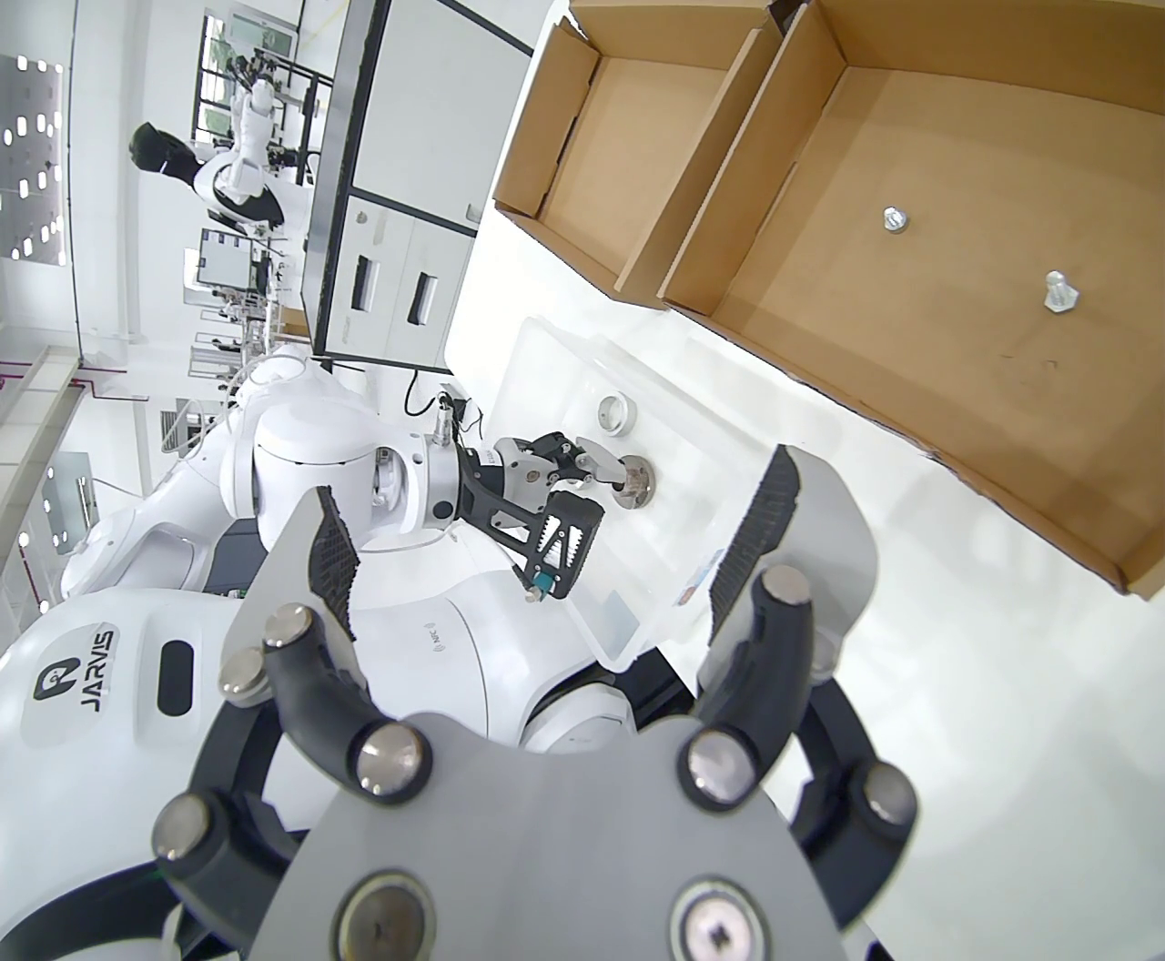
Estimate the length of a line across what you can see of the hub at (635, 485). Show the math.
Actual size ≈ 5.3 cm
Endpoints: (632, 508), (639, 456)
Size in pixels = sqrt((639 - 632)^2 + (508 - 456)^2) = 52 px
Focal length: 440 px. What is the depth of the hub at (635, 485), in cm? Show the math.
Depth = focal length * actual size / size in pixels = 440 * 5.3 / 52 = 44.8 cm
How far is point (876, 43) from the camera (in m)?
0.251
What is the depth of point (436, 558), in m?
2.780
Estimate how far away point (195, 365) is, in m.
5.118
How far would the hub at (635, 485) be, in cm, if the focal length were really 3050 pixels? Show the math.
Depth = focal length * actual size / size in pixels = 3050 * 5.3 / 52 = 310.9 cm
